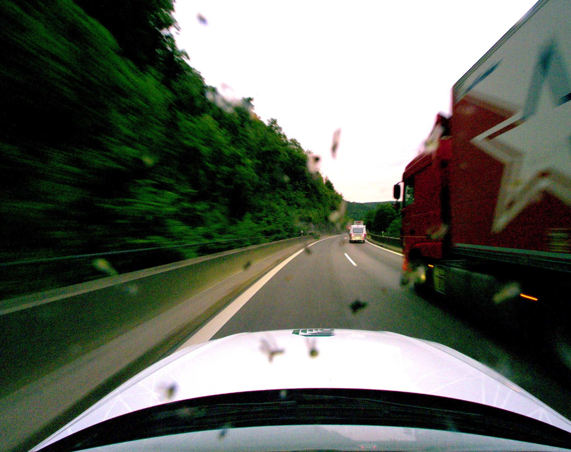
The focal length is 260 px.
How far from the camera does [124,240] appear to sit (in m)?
12.7

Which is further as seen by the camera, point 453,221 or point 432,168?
point 432,168

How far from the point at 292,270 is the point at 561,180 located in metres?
8.68

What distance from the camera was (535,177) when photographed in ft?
8.39

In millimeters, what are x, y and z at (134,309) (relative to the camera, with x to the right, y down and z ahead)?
(-2191, 1213, 4005)

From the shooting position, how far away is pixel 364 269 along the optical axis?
405 inches

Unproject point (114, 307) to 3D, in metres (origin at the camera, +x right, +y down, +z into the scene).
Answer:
(-2.23, 1.05, 3.62)

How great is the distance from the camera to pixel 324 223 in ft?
206

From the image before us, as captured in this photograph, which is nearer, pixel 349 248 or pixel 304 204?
pixel 349 248

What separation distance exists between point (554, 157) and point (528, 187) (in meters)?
0.39

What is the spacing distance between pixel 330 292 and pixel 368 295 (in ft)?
3.06

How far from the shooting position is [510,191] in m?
2.90

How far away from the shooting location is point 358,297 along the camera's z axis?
584 cm

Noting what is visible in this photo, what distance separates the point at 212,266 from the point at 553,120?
22.0 ft

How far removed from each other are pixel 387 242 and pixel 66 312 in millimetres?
25649

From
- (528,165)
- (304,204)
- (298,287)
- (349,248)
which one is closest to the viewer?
(528,165)

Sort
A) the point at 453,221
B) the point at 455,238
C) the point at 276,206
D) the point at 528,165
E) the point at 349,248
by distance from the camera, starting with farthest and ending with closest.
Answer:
the point at 276,206, the point at 349,248, the point at 455,238, the point at 453,221, the point at 528,165

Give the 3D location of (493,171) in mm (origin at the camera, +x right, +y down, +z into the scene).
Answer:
(2757, -714, 3196)

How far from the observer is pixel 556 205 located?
2308mm

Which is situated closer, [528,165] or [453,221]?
[528,165]

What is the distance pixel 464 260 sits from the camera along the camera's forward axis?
4.15 metres

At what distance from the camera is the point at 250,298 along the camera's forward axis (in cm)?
612

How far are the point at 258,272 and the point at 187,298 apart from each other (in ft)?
11.9
